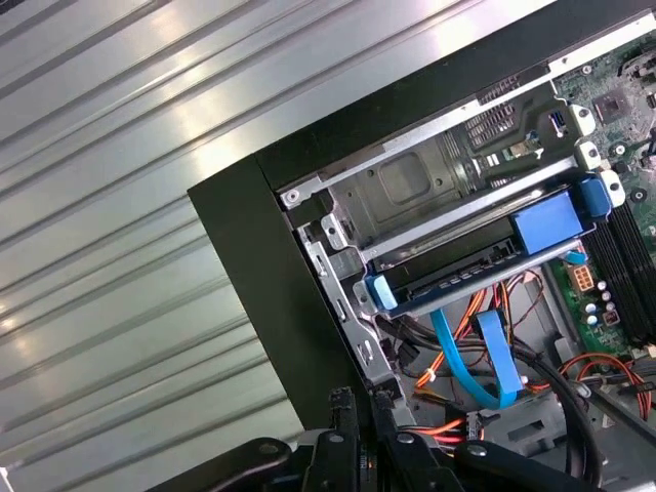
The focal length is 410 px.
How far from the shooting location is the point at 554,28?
164mm

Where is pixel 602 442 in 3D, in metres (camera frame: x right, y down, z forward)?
(0.184, 0.128, 0.268)

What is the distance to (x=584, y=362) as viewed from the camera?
1.105ft

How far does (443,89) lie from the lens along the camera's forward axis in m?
0.168

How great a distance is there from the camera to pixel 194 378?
0.376 meters

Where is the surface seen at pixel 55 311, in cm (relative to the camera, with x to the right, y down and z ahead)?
(-25.7, 5.7, 37.9)

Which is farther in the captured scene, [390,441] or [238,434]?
[238,434]

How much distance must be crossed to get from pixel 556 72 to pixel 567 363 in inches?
9.48

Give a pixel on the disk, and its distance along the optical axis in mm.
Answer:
[451,269], 196 mm

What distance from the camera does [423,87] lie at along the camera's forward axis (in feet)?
0.553

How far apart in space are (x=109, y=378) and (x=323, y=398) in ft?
0.947

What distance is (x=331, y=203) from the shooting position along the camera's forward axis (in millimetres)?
185

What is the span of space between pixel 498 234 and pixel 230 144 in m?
0.244

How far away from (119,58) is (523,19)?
1.080 ft

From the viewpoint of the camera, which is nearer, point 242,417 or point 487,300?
point 487,300

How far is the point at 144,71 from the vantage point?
1.147ft

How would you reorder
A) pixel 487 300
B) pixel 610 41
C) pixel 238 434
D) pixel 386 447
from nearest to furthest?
pixel 386 447 < pixel 610 41 < pixel 487 300 < pixel 238 434

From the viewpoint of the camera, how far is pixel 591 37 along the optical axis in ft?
0.539
